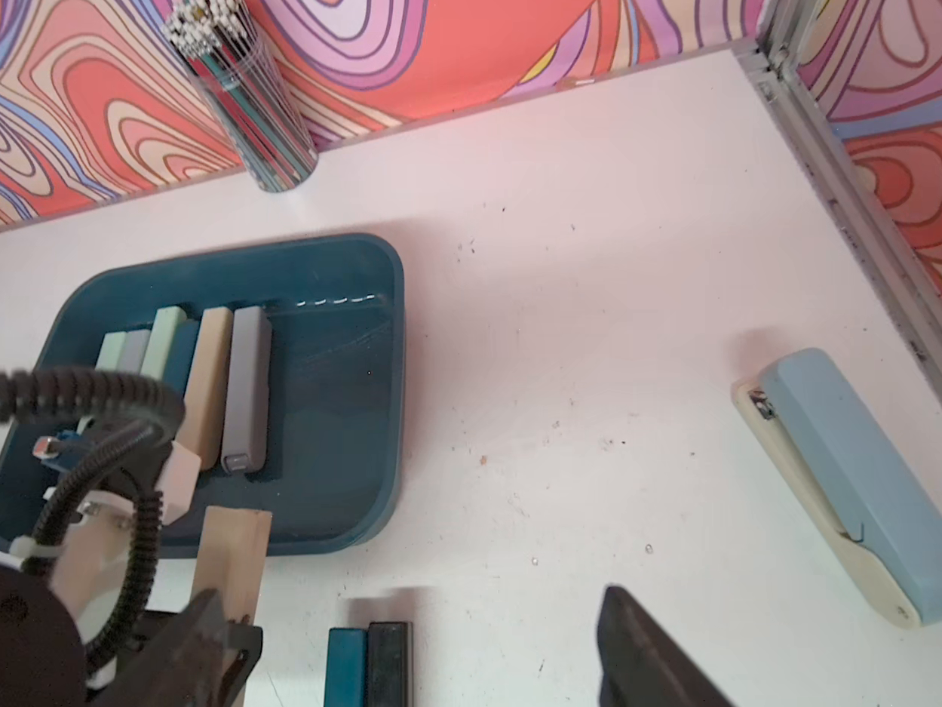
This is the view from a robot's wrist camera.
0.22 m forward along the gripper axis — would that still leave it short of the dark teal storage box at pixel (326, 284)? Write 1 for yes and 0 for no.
1

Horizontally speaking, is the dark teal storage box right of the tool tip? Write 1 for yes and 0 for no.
0

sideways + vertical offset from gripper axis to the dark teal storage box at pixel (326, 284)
0.094 m left, then 0.099 m down

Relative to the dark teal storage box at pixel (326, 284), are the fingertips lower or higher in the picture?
lower

